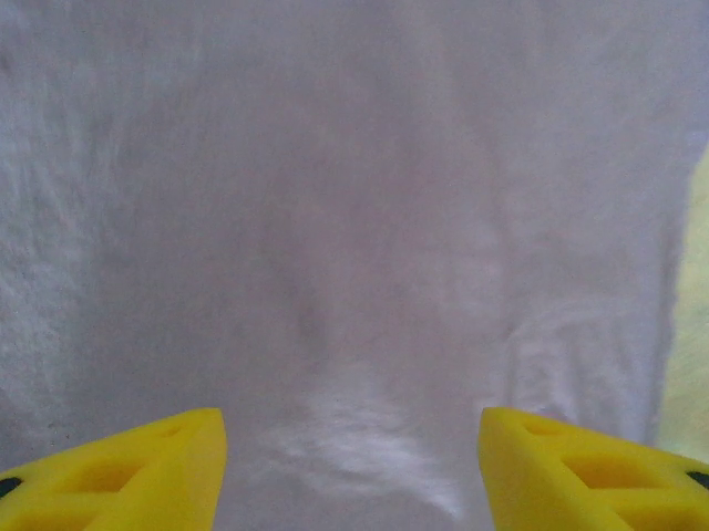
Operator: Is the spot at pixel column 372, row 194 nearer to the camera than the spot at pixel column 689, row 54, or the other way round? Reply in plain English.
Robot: Should be the spot at pixel column 372, row 194.
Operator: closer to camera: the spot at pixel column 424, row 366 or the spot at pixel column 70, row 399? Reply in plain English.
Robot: The nearer one is the spot at pixel column 70, row 399.
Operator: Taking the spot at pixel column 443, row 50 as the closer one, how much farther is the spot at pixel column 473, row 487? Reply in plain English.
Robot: Around 3.9 cm, I think.
